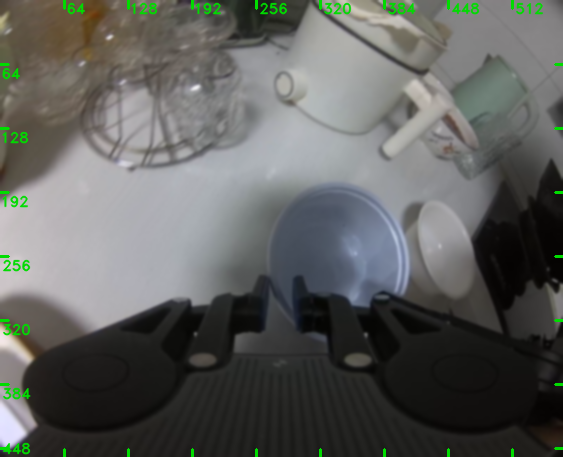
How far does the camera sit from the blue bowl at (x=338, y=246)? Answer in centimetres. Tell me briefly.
It's 21.0 cm away.

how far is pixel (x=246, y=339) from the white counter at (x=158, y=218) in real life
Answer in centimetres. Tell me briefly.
Around 12.1 cm.

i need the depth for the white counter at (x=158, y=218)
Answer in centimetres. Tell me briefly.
20.3 cm or so.

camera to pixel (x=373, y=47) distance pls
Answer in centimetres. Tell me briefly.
I'd estimate 20.7 cm.

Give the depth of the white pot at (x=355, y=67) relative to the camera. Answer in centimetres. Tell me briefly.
Close to 23.5 cm.

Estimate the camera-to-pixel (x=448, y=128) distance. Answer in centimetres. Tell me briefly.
It's 33.2 cm away.

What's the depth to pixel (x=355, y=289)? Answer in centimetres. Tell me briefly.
Depth: 20.9 cm.

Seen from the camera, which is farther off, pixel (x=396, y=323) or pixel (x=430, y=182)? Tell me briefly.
Pixel (x=430, y=182), it's more distant.

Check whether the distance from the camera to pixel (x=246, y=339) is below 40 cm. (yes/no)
yes

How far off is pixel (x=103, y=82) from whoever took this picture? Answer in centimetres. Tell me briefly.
It's about 22.4 cm away.

